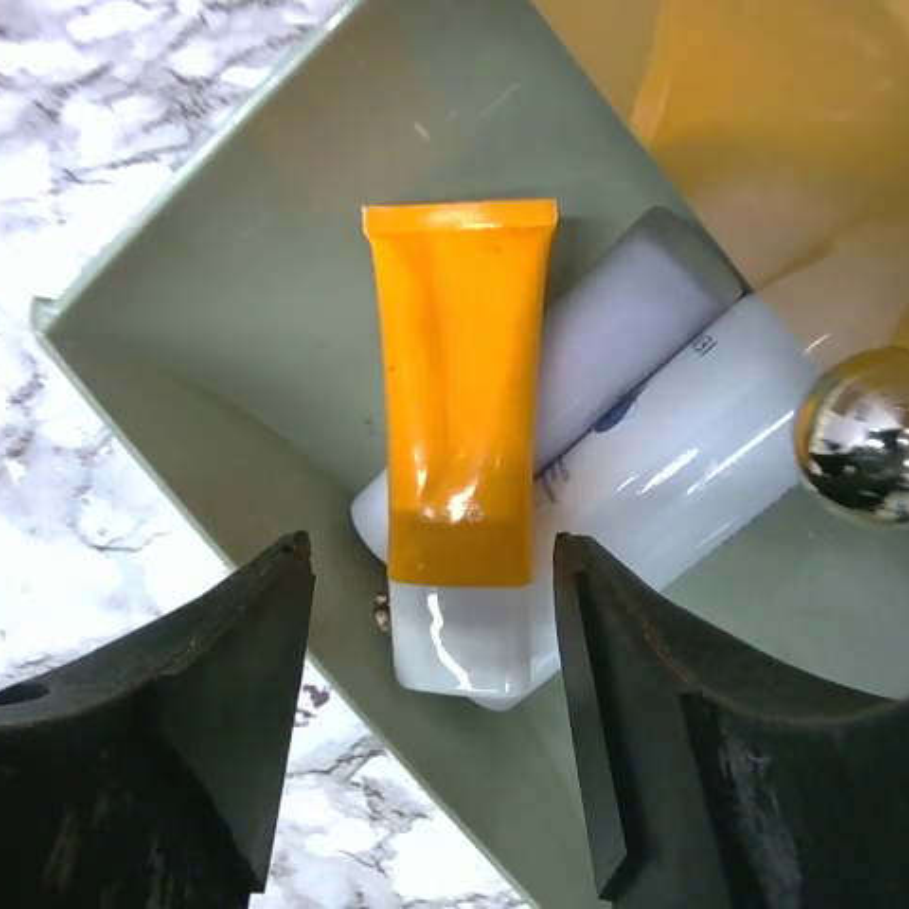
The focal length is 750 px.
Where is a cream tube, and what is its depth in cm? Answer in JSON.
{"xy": [663, 283], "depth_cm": 17.7}
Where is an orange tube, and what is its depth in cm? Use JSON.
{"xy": [463, 266], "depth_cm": 17.4}
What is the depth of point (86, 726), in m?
0.06
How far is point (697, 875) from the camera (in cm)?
6.9
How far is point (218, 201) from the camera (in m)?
0.16
